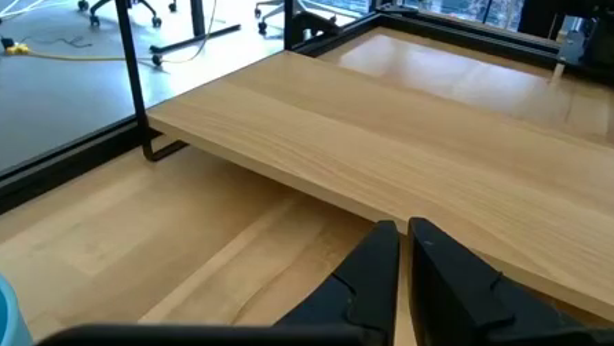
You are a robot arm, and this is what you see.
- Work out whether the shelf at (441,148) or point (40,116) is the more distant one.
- Point (40,116)
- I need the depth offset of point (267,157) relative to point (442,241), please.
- About 0.251 meters
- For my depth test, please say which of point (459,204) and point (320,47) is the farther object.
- Point (320,47)
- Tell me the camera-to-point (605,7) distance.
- About 0.577 meters
